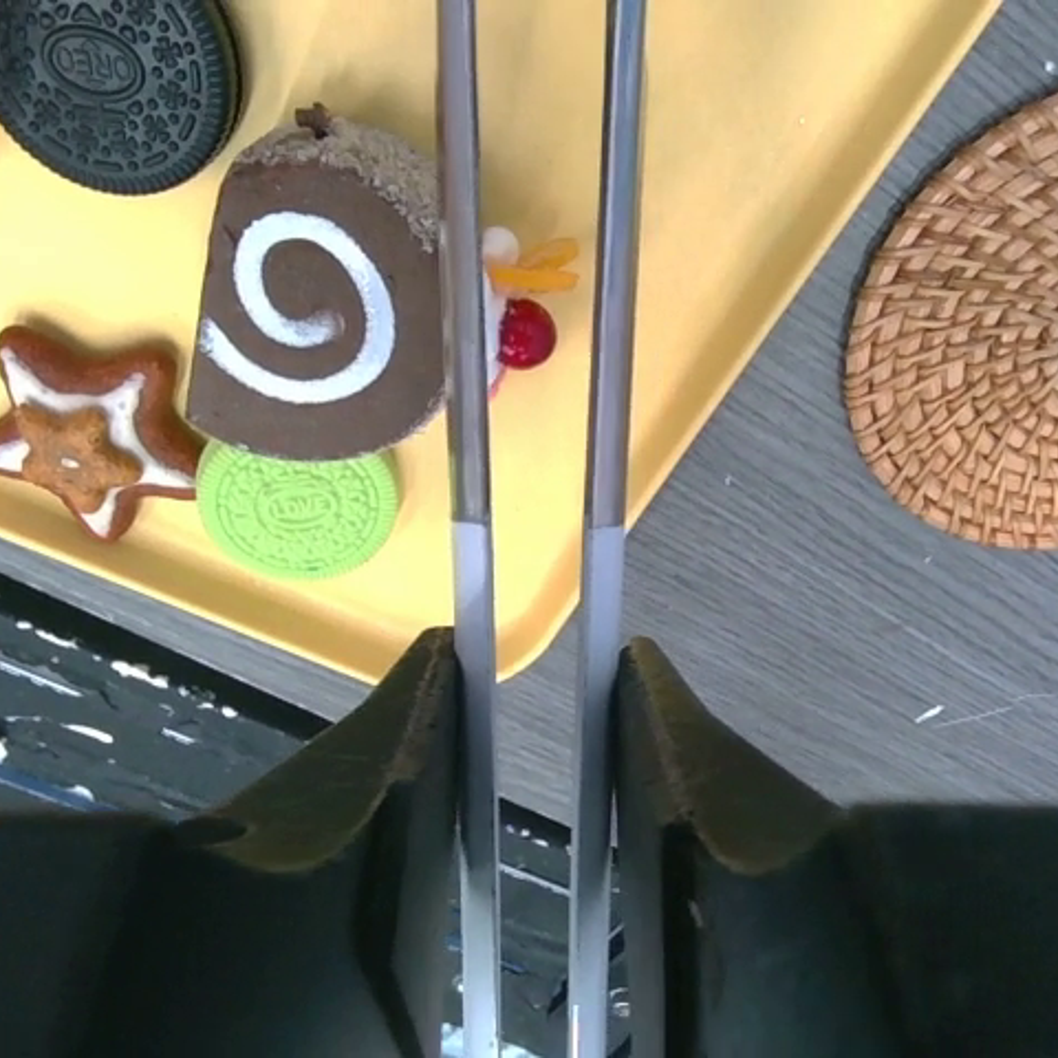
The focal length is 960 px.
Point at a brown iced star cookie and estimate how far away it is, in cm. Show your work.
Position in the image: (84, 417)
Edge pixels: (77, 518), (107, 351)
Size in the image = √((107 − 77)² + (518 − 351)²) = 170 px
Physical size ≈ 3.8 cm
Distance = focal length × physical size / size in the image = 960 × 3.8 / 170 = 21.5 cm
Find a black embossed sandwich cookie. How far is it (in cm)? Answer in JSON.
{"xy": [100, 78], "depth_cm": 16.4}
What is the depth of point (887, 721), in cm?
26.9
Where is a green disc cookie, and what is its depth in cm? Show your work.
Position in the image: (296, 508)
Edge pixels: (199, 507), (395, 519)
Size in the image = √((395 − 199)² + (519 − 507)²) = 196 px
Physical size ≈ 4.3 cm
Distance = focal length × physical size / size in the image = 960 × 4.3 / 196 = 21.1 cm
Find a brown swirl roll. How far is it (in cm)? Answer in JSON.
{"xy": [305, 318], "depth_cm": 16.5}
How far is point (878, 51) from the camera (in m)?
0.17
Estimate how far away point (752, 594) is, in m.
0.24
